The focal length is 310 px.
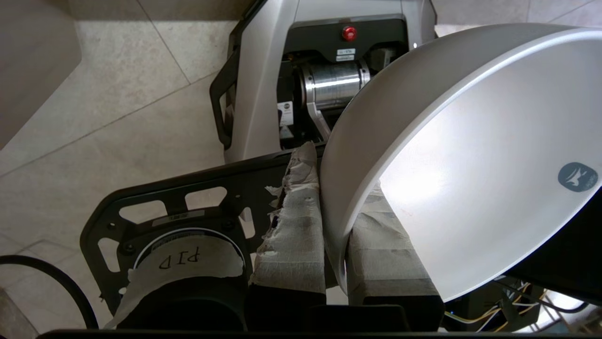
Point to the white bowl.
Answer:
[471,155]

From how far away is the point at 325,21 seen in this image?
59.0 cm

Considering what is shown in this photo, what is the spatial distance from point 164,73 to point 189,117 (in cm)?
13.6

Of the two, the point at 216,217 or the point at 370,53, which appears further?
the point at 370,53

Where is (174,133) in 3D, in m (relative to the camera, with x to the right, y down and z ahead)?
(-0.366, -0.115, 0.887)

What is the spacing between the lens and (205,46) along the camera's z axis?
2.548ft

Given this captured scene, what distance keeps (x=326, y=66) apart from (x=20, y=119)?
0.559m

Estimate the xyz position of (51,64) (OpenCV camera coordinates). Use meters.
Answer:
(-0.438, -0.191, 0.533)

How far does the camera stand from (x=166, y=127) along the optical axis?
0.869 m

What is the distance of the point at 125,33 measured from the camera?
0.709 meters

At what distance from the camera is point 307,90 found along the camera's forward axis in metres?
0.711

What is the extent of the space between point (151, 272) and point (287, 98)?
0.551 m

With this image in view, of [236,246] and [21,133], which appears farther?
[21,133]

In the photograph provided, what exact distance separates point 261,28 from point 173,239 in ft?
1.562

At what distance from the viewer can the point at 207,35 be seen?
76.3cm

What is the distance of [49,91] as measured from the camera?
52.0 centimetres

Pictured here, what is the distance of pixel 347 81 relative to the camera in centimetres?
72.3
